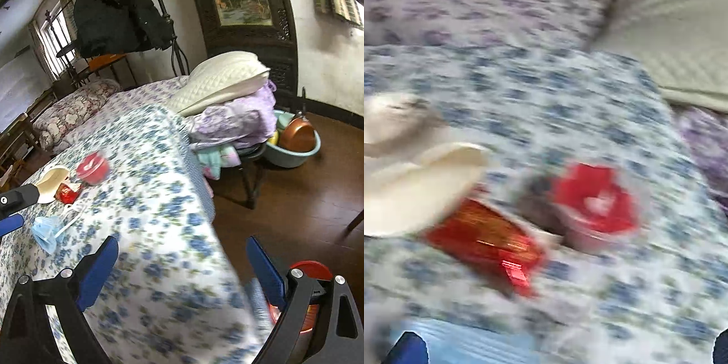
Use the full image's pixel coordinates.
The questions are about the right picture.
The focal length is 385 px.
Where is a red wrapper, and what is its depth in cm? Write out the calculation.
Location: (490, 243)
Endpoints: (447, 217), (536, 270)
Size in the image = √((536 - 447)² + (270 - 217)²) = 104 px
True size ≈ 5.4 cm
Distance = focal length · true size / size in the image = 385 · 5.4 / 104 = 20.0 cm
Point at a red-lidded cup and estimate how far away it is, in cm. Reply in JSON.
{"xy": [599, 206], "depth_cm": 21.1}
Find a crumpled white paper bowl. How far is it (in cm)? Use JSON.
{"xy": [396, 180], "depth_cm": 16.9}
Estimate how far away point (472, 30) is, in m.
0.575
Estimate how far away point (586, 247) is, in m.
0.217
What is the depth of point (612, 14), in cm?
81.3
